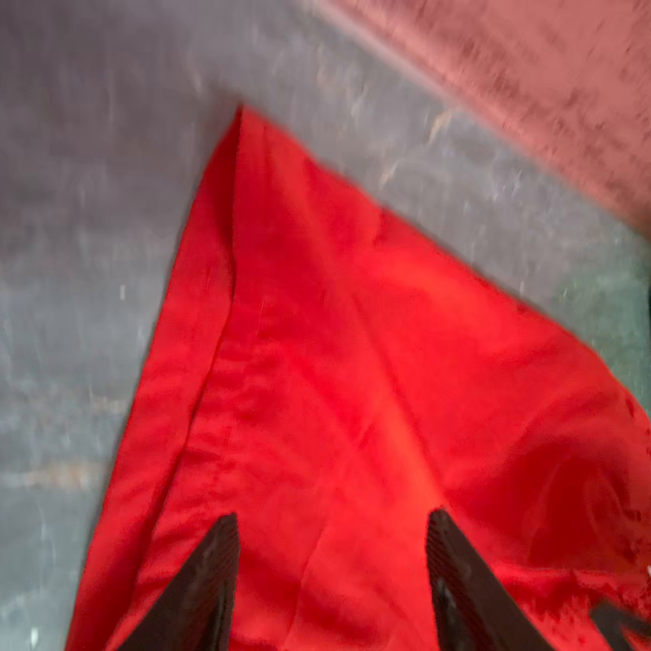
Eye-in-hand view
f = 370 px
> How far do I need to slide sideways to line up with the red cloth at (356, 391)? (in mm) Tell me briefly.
Should be 16 mm right.
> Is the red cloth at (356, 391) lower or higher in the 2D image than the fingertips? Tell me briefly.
The red cloth at (356, 391) is higher in the 2D image.
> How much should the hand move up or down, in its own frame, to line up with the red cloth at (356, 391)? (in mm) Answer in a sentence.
You'd move 41 mm down.
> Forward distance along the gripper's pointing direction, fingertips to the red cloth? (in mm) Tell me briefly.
112 mm or so.
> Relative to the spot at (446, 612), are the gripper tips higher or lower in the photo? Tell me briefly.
In the photo, the gripper tips appear higher than the spot at (446, 612).
